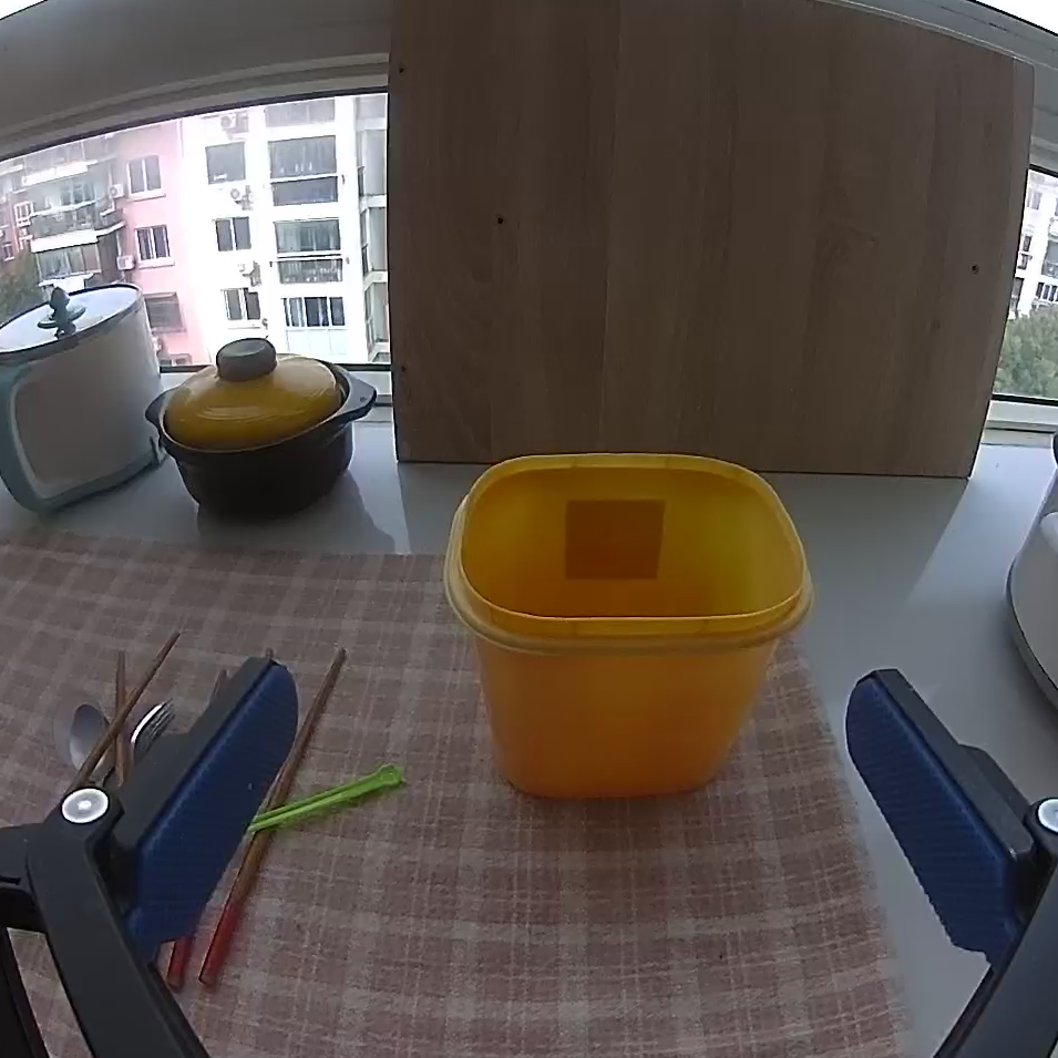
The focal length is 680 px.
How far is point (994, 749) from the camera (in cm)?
33.2
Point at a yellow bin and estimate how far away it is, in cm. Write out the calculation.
Pixel: (628, 624)
Opposite edges: (467, 629), (800, 622)
Apparent size = √((800 − 467)² + (629 − 622)²) = 333 px
Physical size ≈ 12.4 cm
Distance from the camera = focal length × physical size ÷ apparent size = 680 × 12.4 ÷ 333 = 25.3 cm
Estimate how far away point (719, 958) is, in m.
0.24
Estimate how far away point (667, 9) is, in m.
0.43
